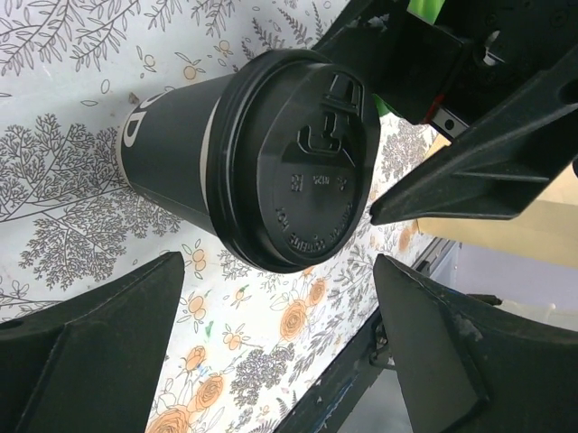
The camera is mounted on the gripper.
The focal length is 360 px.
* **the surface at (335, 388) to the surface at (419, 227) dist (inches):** 11
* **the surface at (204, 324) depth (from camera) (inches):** 10
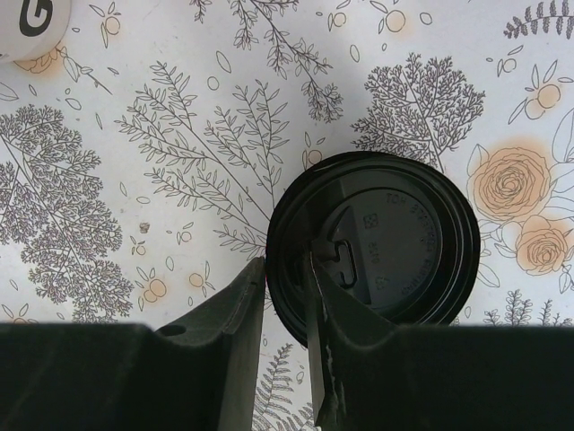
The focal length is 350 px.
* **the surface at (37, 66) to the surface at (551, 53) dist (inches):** 10
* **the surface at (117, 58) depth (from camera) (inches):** 7
